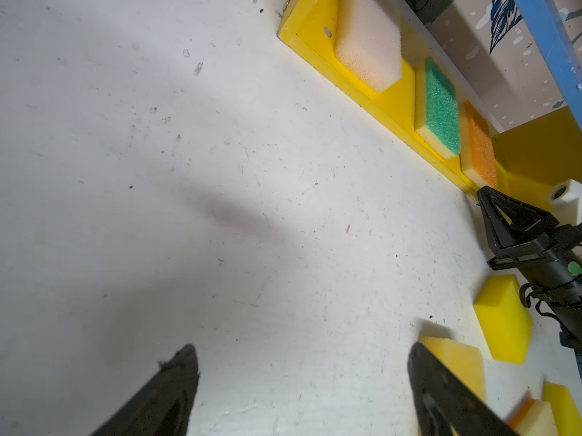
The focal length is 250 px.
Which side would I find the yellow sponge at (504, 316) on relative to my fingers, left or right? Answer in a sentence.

To reach the yellow sponge at (504, 316), the hand has to go right.

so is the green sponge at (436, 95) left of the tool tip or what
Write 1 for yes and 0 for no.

0

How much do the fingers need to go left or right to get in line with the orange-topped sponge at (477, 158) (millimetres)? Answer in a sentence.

The left-right offset of the orange-topped sponge at (477, 158) with respect to the end effector is 255 millimetres to the right.

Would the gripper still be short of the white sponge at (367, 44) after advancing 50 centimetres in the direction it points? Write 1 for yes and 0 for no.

0

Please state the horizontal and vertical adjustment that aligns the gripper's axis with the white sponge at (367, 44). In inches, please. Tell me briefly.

Shift 2.6 inches to the right and 4.6 inches up.

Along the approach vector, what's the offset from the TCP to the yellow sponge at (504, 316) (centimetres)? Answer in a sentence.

Counting only the direction the gripper points, the yellow sponge at (504, 316) is ahead of the jaw tips by 14.3 centimetres.

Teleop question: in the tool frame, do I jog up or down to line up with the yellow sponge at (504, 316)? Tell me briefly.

Move the gripper down.

